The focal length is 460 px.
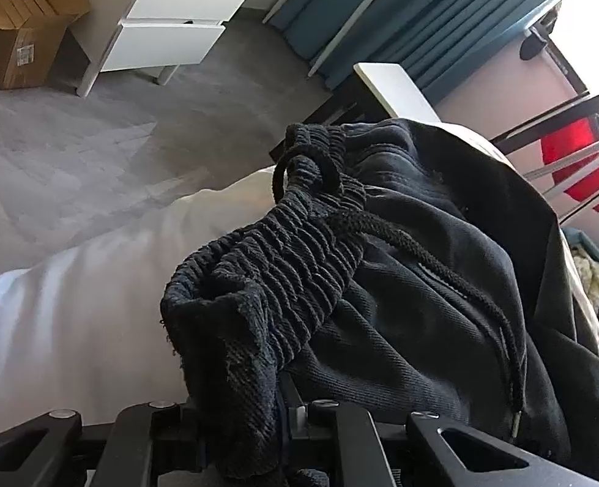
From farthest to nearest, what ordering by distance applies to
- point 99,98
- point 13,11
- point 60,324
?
1. point 99,98
2. point 13,11
3. point 60,324

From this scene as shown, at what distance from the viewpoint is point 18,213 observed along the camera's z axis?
816 mm

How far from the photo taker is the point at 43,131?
955 millimetres

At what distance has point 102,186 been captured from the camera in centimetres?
99.8

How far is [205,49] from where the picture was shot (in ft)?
4.146

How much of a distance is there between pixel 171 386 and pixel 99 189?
35.82 inches

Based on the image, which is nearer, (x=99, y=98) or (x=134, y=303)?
(x=134, y=303)

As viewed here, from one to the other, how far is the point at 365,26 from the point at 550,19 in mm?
843

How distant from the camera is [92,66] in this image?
3.325 ft

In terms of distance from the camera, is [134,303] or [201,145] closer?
[134,303]

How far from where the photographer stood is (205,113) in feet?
4.558

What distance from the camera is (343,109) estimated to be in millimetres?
1369

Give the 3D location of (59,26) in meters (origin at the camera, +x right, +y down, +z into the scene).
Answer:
(-0.556, -0.535, 0.894)

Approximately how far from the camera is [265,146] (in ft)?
4.925

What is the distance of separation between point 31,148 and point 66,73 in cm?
31.0

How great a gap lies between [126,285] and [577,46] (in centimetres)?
208.1

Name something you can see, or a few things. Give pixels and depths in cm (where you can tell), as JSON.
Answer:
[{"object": "cardboard box", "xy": [19, 21], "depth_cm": 81.2}, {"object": "white bed", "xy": [26, 339], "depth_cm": 18.4}, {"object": "drawstring", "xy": [472, 290]}, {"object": "white drawer desk", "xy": [191, 2], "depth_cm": 102.2}]

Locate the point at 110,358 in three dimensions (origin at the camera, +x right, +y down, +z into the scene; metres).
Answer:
(-0.087, 0.053, 0.193)
